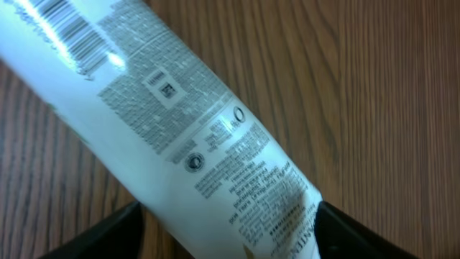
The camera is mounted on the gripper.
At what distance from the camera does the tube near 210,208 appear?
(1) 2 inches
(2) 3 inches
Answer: (2) 3 inches
